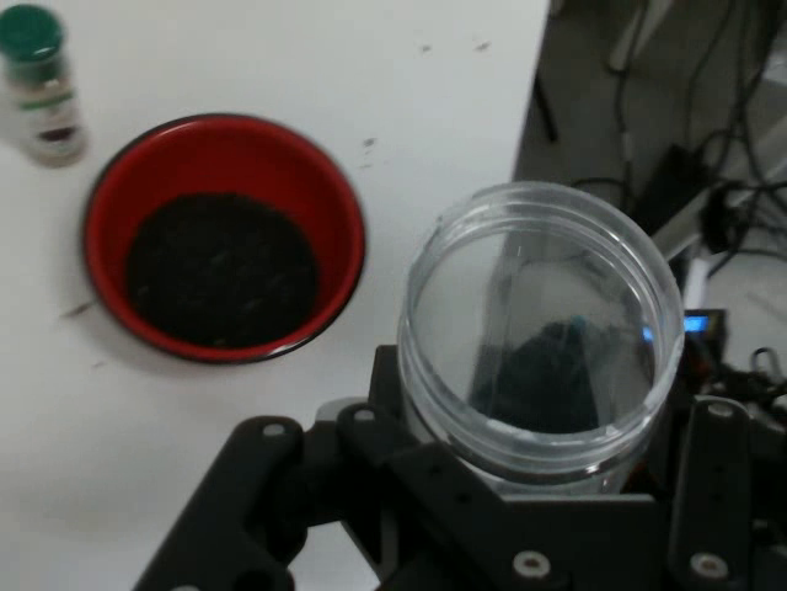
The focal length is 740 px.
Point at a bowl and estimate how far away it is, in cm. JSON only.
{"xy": [224, 234], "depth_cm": 44.0}
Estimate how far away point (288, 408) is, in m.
0.44
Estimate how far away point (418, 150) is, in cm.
53.1
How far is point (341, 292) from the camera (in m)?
0.41
